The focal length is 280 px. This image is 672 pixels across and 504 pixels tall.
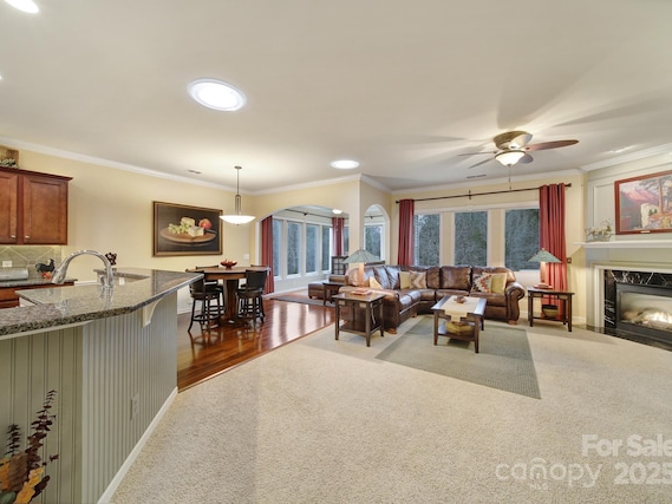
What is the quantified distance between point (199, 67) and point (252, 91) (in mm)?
449

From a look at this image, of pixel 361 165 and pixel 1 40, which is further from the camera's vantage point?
pixel 361 165

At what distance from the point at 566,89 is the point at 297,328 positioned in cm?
430

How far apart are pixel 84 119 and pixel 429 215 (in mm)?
6217

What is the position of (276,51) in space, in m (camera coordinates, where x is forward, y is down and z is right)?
(1.96, -1.40, -0.42)

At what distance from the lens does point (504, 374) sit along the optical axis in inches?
119

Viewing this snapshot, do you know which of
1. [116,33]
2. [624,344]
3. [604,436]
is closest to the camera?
[116,33]

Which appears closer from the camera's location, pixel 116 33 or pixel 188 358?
pixel 116 33

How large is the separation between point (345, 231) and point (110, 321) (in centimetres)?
889

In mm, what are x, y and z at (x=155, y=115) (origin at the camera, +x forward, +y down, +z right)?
(2853, -1421, -1877)

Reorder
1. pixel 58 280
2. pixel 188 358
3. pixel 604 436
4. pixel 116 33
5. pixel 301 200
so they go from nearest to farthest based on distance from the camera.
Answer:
pixel 58 280 → pixel 116 33 → pixel 604 436 → pixel 188 358 → pixel 301 200

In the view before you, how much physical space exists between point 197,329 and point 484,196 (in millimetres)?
6049

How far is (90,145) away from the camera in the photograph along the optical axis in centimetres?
370

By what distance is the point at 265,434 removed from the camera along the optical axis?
2005mm

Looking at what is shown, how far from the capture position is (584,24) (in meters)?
1.79

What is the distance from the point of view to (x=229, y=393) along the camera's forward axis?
100.0 inches

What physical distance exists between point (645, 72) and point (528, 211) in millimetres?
3777

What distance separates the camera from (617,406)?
2.45 meters

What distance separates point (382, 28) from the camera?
1.78 metres

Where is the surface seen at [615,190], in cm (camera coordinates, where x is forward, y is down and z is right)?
(469, -99, 445)

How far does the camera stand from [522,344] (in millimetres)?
3994

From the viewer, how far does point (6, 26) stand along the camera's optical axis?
168 centimetres
